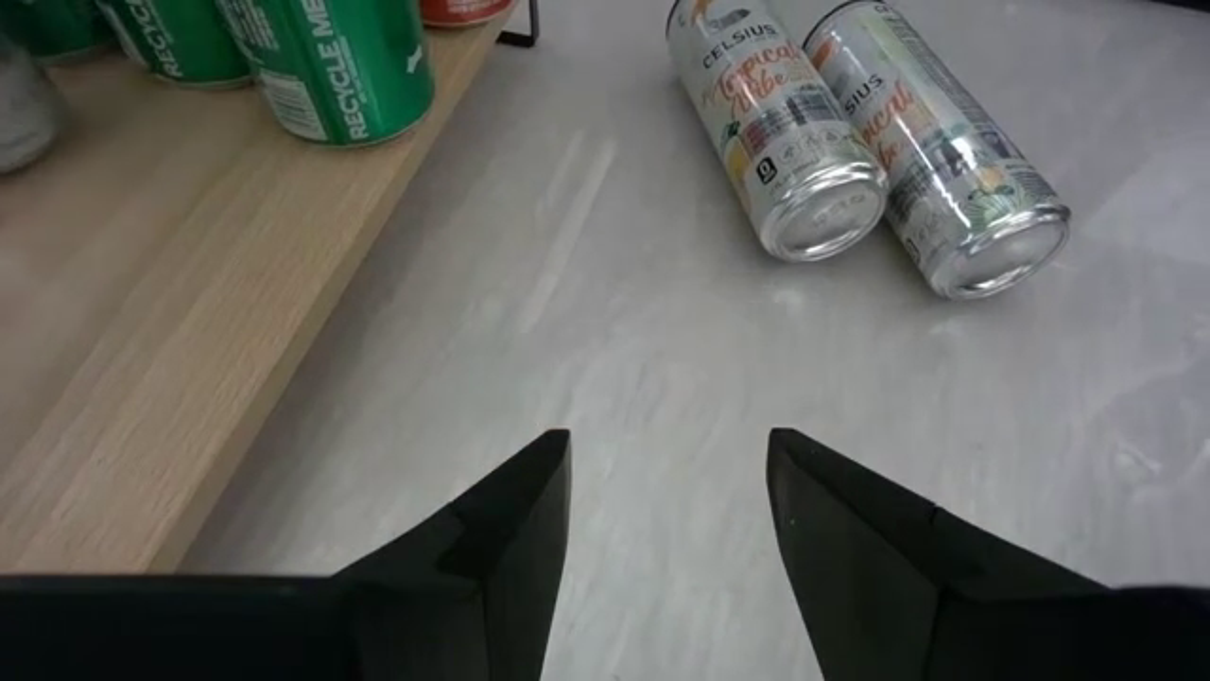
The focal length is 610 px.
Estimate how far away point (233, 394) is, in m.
0.184
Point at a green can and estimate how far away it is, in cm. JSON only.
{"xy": [174, 36], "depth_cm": 22.9}
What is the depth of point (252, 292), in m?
0.204
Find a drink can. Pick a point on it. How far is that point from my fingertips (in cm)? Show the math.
Where the fingertips would meet: pixel (667, 453), depth ≈ 11.0 cm
Drink can: pixel (808, 178), depth ≈ 24.3 cm
Forward = object depth - fingertip depth = 24.3 - 11.0 = 13.3 cm
Right of the fingertips ≈ 6.9 cm
Down from the fingertips ≈ -8.6 cm
Straight-line distance = √(forward² + right² + down²) = √(13.3² + 6.9² + (-8.6)²) = 17.3 cm
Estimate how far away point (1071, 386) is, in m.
0.266
